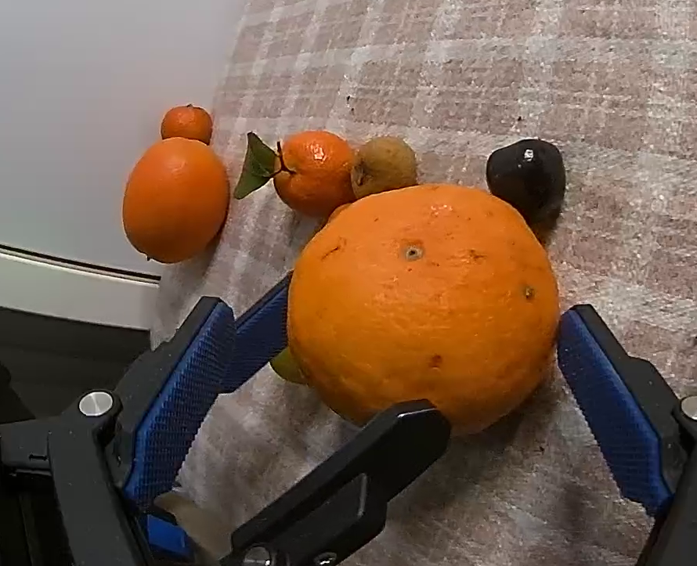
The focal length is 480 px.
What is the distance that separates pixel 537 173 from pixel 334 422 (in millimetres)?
130

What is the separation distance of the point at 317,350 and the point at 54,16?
311 millimetres

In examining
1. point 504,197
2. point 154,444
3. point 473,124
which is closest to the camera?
point 154,444

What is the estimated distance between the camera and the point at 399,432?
93mm

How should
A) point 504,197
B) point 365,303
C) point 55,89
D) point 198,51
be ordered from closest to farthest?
point 365,303
point 504,197
point 55,89
point 198,51

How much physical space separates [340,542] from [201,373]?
0.149ft

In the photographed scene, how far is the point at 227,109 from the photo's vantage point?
310 millimetres

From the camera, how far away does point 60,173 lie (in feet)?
0.978

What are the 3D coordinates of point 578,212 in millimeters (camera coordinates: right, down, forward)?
(71, -20, 136)

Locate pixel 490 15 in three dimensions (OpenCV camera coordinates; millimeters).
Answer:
(56, -104, 162)

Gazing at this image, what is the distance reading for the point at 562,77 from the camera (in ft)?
0.460

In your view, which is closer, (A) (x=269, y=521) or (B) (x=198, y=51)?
(A) (x=269, y=521)

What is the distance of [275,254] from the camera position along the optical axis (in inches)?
9.59

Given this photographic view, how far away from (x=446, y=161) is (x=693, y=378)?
0.383 feet

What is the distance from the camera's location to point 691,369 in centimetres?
10.6

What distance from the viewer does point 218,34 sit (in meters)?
0.338

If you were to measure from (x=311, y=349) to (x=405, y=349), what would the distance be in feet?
0.080

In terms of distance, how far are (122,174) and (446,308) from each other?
0.307 metres

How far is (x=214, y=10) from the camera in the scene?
0.329 metres

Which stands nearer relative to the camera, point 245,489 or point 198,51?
point 245,489

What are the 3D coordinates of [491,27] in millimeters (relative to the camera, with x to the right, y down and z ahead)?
(55, -98, 162)

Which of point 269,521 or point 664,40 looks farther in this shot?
point 664,40

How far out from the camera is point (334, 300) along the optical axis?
0.363 ft
